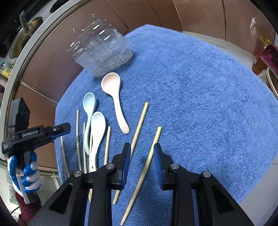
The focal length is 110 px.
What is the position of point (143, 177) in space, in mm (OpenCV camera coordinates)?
(3, 94, 150)

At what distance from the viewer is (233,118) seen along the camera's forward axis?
120 mm

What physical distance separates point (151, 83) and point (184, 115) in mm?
94

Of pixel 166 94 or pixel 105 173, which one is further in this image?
pixel 166 94

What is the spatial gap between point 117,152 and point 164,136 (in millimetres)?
91

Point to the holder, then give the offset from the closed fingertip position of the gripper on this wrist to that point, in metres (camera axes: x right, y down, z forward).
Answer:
(102,50), offset (-0.095, -0.200, 0.080)

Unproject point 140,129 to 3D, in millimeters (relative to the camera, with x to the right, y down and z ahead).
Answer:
(-1, 19, 184)

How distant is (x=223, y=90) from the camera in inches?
5.46

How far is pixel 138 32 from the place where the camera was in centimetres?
32.9

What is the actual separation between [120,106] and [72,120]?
213 millimetres

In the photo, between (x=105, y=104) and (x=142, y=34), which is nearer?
(x=105, y=104)

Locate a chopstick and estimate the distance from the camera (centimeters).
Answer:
(149, 159), 15.9 centimeters

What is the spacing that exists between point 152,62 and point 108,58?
11.3 cm

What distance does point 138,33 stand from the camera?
0.33 metres

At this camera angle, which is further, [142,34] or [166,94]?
[142,34]

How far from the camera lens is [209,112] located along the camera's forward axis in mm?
141

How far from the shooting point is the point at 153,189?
13.9cm

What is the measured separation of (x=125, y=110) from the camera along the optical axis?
0.701 ft

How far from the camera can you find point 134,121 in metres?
0.20
